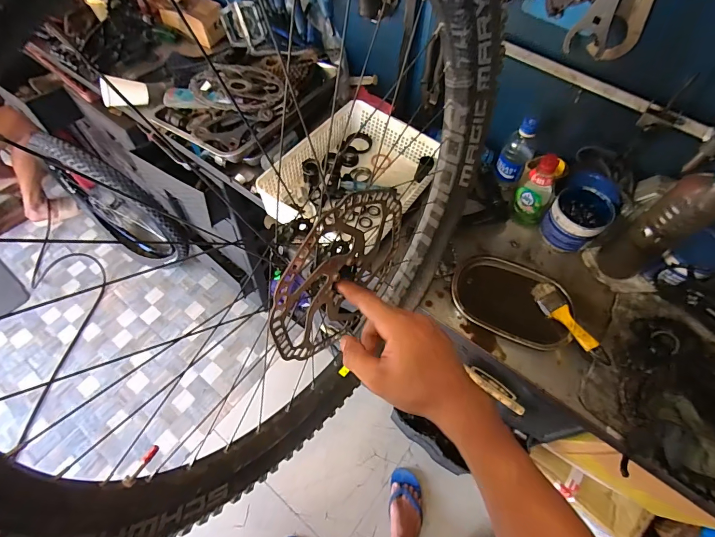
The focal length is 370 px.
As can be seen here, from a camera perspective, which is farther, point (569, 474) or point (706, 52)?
point (569, 474)

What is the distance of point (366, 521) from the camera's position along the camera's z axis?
1203mm

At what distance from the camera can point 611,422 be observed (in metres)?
0.582

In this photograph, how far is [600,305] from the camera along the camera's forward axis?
69.5 centimetres

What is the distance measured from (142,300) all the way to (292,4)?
51.53 inches

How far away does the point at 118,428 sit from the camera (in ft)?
4.498

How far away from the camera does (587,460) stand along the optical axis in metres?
0.907

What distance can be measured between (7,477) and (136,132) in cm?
107.6

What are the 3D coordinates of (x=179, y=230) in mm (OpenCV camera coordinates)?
(-690, -147, 1439)

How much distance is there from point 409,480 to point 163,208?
1290 millimetres

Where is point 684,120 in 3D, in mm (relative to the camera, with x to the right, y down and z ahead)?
(499, -225, 566)

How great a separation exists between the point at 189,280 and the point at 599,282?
1.533 meters

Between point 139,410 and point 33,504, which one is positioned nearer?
point 33,504

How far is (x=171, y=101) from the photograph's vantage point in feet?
2.583

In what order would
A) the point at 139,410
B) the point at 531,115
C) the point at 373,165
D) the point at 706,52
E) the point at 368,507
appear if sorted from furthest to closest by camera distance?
the point at 139,410
the point at 368,507
the point at 373,165
the point at 531,115
the point at 706,52

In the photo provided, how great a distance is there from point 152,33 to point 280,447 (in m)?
1.156

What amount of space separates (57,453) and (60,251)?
881 mm

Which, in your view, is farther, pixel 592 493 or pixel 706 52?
pixel 592 493

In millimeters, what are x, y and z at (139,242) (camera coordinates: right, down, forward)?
(-976, -115, 1662)

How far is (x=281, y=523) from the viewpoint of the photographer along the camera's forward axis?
4.000 ft

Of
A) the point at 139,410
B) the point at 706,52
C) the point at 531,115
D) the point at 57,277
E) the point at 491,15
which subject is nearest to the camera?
the point at 491,15

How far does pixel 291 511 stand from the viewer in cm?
124.1

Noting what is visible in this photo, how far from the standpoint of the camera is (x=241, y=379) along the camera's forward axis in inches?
57.32
